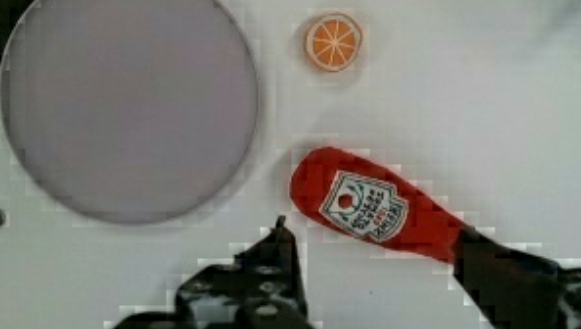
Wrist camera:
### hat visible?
no

### Can the camera see the table right now?
yes

### Looking at this photo, what's the depth of the surface at (409,155)? No need to be exact.
61 centimetres

### Let me check the distance from the surface at (384,208) to the surface at (574,234). No need to be exact.
22 centimetres

